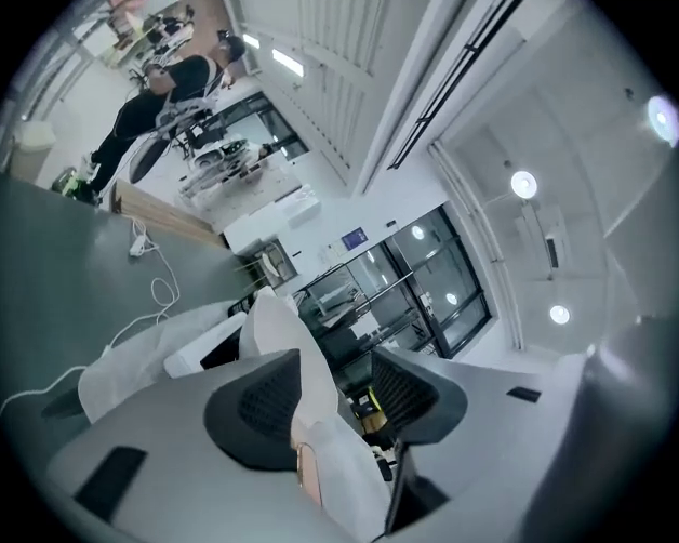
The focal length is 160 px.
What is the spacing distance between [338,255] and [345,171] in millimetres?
1432

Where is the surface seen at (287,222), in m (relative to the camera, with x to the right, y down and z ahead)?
(-0.726, -0.683, 2.144)

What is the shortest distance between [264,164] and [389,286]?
2823 mm

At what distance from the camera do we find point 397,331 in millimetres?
2767

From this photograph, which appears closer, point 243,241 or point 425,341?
point 243,241

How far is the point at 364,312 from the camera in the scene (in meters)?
2.68

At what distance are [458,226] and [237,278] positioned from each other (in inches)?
152.19

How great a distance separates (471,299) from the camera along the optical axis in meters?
2.89

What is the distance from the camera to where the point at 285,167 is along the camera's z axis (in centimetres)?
214.1

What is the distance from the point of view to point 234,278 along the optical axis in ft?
5.77

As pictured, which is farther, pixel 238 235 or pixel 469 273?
pixel 469 273

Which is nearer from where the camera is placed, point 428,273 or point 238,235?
point 238,235

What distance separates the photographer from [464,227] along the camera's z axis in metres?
2.62

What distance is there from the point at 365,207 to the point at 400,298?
1.68 m

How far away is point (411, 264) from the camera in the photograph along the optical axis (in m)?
2.77

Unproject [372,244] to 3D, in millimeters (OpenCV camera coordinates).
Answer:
(534, -429, 2588)

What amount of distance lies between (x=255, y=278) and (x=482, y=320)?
180.18 inches

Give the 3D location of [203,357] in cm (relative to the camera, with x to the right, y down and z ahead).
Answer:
(-22.9, 14.7, 21.0)

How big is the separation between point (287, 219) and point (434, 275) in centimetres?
271.8

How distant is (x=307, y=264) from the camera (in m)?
2.50

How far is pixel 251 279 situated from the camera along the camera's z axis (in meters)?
2.14
